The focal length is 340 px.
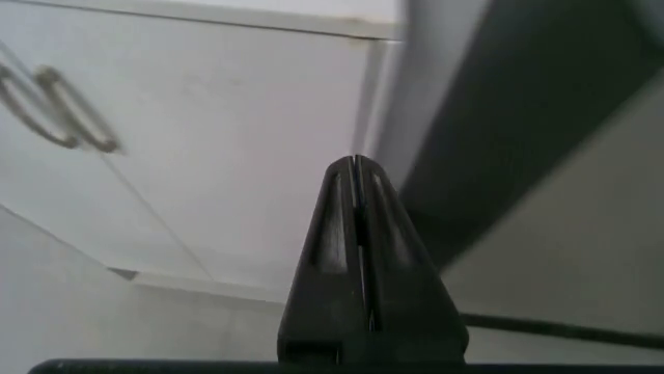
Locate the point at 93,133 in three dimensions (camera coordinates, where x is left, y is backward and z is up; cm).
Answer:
(24.4, -35.1, 5.4)

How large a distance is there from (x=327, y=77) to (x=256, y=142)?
0.112 metres

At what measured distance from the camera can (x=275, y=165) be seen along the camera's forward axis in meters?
0.371

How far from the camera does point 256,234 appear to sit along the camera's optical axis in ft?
1.763

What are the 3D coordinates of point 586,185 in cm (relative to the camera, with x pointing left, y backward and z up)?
(-26.7, -35.2, 0.0)

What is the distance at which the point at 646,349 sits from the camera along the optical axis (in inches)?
38.44

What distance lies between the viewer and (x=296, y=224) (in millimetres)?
493

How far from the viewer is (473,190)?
432mm

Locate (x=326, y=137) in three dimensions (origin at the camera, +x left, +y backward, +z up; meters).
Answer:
(0.004, -0.325, 0.046)

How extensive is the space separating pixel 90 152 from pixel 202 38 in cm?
23.2

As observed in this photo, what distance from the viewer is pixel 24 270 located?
0.968m

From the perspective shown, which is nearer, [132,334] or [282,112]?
[282,112]

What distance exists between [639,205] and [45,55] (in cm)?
59.9

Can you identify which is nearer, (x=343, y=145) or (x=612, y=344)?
(x=343, y=145)

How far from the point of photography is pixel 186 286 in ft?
3.112

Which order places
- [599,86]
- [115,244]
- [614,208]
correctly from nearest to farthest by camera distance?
[599,86]
[614,208]
[115,244]

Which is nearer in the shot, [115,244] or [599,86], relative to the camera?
[599,86]

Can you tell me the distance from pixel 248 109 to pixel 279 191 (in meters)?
0.135

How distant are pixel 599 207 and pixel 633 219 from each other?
0.201 ft

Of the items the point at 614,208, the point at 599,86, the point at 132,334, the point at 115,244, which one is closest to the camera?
the point at 599,86

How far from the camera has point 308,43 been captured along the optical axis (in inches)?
9.59

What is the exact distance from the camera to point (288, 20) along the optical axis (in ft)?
0.768

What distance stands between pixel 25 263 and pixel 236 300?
2.042ft
